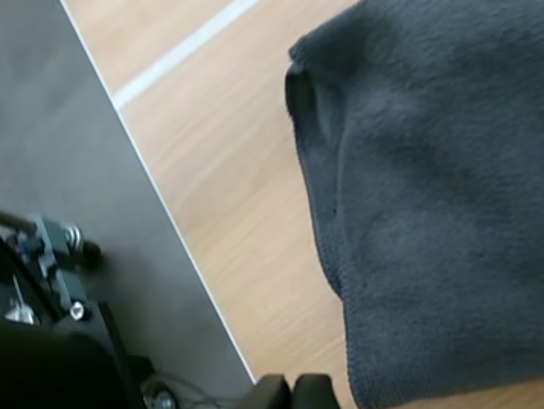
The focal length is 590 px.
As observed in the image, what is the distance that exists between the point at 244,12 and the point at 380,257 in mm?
188

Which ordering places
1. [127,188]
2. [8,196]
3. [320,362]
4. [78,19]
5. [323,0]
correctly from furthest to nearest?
[8,196]
[127,188]
[78,19]
[323,0]
[320,362]

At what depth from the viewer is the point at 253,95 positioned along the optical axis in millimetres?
336

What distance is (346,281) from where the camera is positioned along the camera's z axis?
24.6 centimetres

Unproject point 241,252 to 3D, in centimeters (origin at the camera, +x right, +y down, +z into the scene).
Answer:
(-1.5, 2.5, 30.8)

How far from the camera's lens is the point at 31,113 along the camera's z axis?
1554 millimetres

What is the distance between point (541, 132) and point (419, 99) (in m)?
0.050

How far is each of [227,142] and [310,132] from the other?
0.060 meters

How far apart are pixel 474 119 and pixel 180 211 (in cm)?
17.0

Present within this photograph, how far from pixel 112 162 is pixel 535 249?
1.276 meters

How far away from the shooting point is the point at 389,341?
22.7 cm

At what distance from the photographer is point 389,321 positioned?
0.230 metres

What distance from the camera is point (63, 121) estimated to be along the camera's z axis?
4.922 ft

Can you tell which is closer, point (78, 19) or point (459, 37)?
point (459, 37)

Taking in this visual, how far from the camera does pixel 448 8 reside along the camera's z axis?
0.231 meters

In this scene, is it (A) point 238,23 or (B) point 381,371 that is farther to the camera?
(A) point 238,23

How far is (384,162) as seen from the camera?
246 mm

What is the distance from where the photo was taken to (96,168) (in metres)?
1.415

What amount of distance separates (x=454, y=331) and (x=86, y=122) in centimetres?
136.3

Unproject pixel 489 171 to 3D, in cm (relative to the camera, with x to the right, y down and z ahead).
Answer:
(8.5, -1.3, 22.3)

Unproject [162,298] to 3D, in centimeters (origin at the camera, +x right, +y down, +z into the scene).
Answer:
(-21.8, 19.2, 123.5)

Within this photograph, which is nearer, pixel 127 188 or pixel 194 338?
pixel 194 338

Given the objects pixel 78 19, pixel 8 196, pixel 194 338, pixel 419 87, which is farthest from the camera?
pixel 8 196
